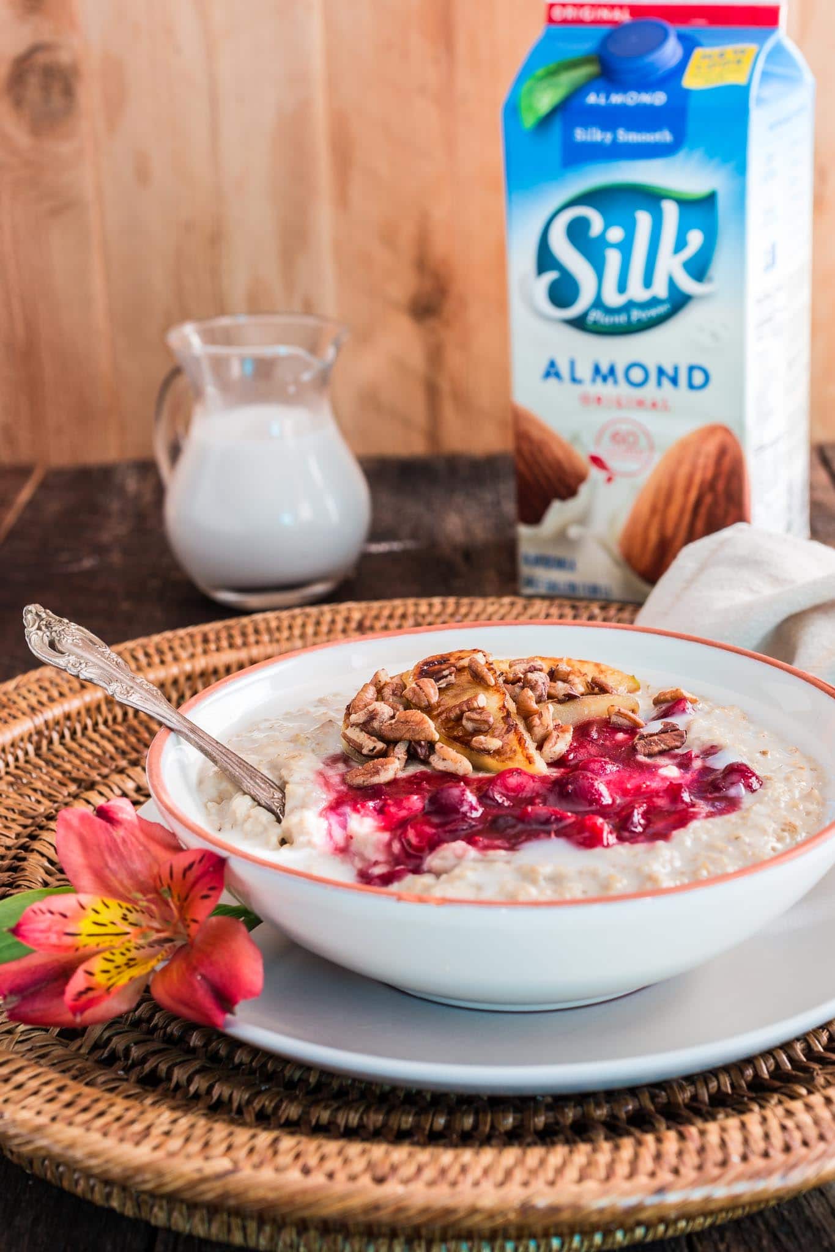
Operator: Which is nearest the camera out of the ornate silver spoon and the glass pitcher?
Robot: the ornate silver spoon
Operator: i need the depth for the point at (191, 259)
Robot: 43.7 inches
Operator: depth from camera for the blue carton cap
Robot: 30.1 inches
Operator: Could you tell me how far apart the blue carton cap at pixel (640, 51) and the caramelized apple slice at pixel (475, 711) really are?
Robot: 11.6 inches
Operator: Please tell me the depth of the cranberry sauce as seen from the camera.
Robot: 22.2 inches
Operator: Quick check: how far is the ornate silver spoon at pixel (137, 695) from the glass pitcher at pixel (259, 461)?
Robot: 11.4 inches
Operator: Estimate how far from the lens the caramelized apple slice at pixel (475, 711) is.
Robot: 23.3 inches
Operator: Find the depth of the point at (246, 269).
Robot: 43.7 inches
